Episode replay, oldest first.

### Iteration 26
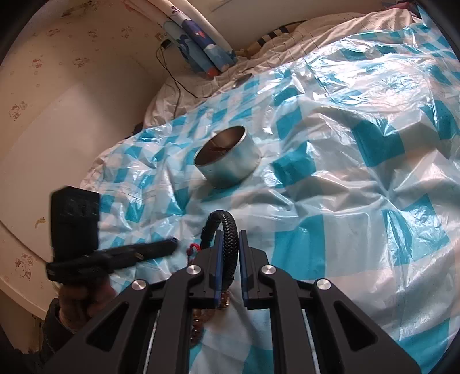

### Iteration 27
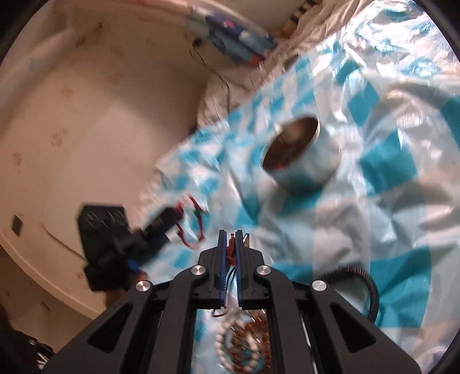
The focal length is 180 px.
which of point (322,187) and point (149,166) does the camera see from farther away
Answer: point (149,166)
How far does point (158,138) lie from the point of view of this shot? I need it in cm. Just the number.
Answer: 87.6
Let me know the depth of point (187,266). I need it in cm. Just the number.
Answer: 36.9
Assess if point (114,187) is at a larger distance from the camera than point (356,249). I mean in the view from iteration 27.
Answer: yes
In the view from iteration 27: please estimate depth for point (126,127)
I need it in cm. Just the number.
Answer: 79.8
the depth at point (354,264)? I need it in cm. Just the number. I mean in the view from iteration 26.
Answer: 9.5
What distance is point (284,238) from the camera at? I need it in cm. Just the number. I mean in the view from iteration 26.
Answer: 15.9
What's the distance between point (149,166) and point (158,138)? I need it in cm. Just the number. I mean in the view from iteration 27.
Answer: 17.1
